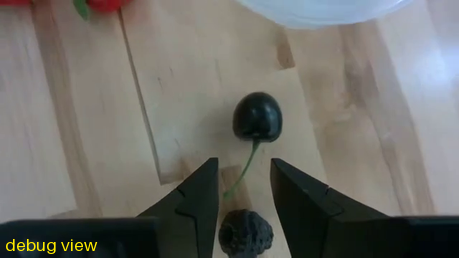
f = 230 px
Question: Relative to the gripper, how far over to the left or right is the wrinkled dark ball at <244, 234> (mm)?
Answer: 3 to the left

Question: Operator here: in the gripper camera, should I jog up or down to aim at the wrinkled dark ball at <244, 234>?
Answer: down

